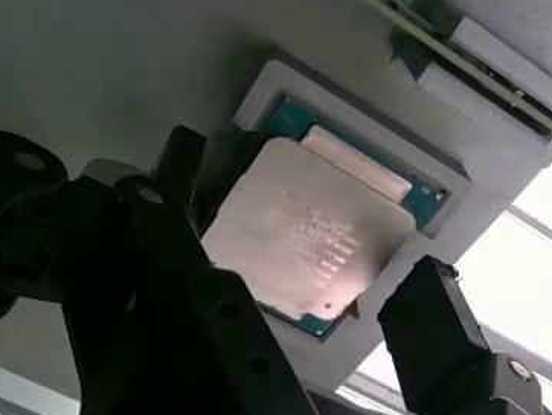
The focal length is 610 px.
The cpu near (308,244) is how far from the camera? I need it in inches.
5.9 in.
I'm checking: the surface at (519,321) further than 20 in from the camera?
No.
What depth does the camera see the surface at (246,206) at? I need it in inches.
5.7 in.
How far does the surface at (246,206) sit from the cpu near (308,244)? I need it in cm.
1.9 cm.
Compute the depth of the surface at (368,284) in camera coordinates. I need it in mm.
155 mm.
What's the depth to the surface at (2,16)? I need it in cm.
14.1 cm.
